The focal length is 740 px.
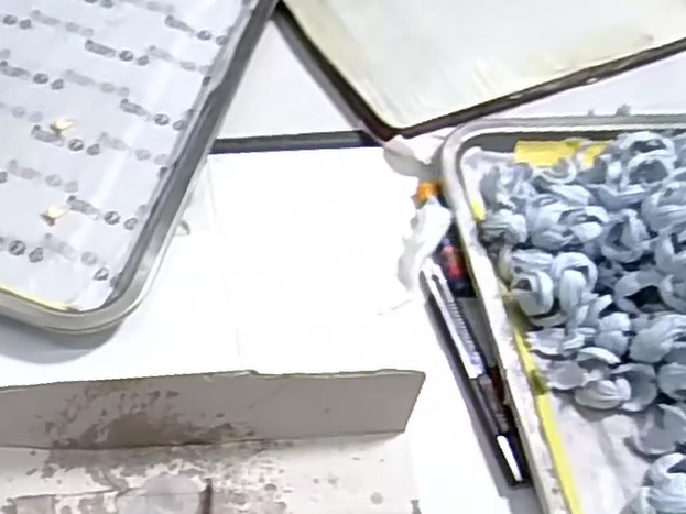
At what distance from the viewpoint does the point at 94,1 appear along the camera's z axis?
0.51m

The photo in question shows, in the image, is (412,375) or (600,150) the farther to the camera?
(600,150)

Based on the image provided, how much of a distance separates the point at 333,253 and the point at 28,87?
8.55 inches

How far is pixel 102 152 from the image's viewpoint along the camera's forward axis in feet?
1.47

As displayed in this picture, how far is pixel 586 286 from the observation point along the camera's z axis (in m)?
0.44

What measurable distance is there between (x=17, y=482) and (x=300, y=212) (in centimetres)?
23.3

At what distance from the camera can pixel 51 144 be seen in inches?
17.28

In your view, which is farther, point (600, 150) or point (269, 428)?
point (600, 150)

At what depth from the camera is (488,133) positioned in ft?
1.65

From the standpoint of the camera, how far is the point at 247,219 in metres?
0.45

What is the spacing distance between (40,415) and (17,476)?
36mm

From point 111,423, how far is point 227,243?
0.14 meters

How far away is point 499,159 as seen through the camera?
19.99 inches

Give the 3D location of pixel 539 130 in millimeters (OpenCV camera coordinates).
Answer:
(113, -73, 519)

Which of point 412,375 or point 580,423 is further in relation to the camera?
point 580,423

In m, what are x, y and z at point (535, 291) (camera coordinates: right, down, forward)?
(0.098, 0.022, 0.434)

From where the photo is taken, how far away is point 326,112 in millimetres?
509

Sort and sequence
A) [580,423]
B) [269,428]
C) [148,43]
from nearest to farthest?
[269,428] < [580,423] < [148,43]

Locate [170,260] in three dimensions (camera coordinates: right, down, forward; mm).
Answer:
(-98, 1, 414)

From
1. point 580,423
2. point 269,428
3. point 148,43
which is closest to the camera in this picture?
point 269,428

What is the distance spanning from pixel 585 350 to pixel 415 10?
0.28 metres

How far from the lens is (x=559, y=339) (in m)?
0.44

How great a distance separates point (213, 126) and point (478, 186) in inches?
6.41
